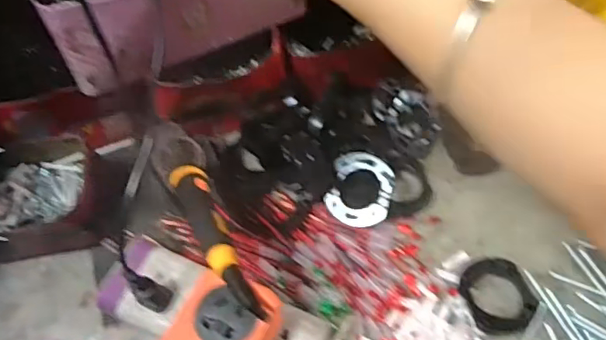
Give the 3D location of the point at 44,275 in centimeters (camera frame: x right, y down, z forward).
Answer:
(-21.9, 9.0, 45.2)

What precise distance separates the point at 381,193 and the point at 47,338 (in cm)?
28.8

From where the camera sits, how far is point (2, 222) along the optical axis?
0.434 m

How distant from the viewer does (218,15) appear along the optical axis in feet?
1.563

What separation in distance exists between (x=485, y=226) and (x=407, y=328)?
115 millimetres

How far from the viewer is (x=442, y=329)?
394mm

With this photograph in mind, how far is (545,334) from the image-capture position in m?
0.388

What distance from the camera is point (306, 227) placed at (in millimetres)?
445

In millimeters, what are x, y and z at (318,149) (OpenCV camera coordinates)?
(14, -18, 458)

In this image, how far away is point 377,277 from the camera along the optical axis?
0.412 m

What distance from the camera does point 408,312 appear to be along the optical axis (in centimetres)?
40.5

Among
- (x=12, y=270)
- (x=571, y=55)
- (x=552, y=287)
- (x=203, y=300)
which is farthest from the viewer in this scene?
(x=12, y=270)

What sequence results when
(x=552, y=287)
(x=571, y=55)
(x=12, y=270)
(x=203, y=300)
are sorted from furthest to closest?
(x=12, y=270) → (x=552, y=287) → (x=203, y=300) → (x=571, y=55)

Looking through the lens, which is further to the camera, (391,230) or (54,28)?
(391,230)

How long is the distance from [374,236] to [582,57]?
248 mm

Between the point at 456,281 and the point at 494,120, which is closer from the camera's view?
the point at 494,120

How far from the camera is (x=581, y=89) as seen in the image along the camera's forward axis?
208mm

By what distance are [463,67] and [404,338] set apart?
23.2cm

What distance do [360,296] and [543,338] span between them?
13.4 centimetres

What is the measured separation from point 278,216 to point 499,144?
25.0 cm

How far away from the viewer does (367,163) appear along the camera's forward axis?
0.446 meters

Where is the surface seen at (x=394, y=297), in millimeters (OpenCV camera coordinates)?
(71, 99, 412)

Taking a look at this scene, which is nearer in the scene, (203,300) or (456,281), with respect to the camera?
(203,300)
